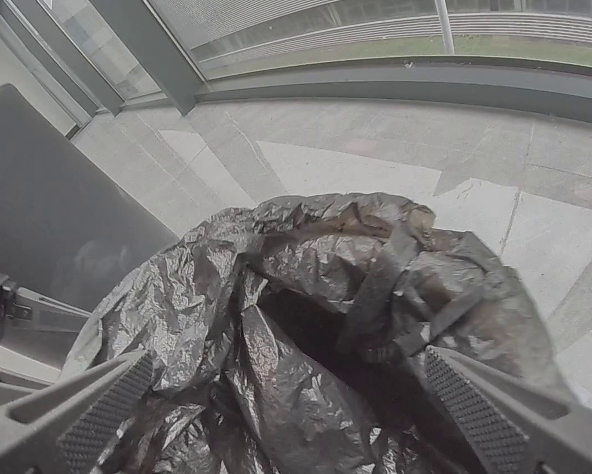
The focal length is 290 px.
Straight-line distance, the surface at (506, 82) to the surface at (174, 112)?
1) 315 millimetres 2) 2690 millimetres 3) 1316 millimetres 4) 644 millimetres
3
Straight-line distance, the surface at (145, 177) to the surface at (465, 152)?
1) 966 millimetres 2) 1731 millimetres
1
Straight-line distance, the surface at (98, 187) to the surface at (190, 208)?
1) 337 millimetres 2) 191 millimetres 3) 108 millimetres 4) 595 millimetres
1
Pick the farther one: the surface at (98, 187) or the surface at (145, 177).
1) the surface at (145, 177) 2) the surface at (98, 187)
1
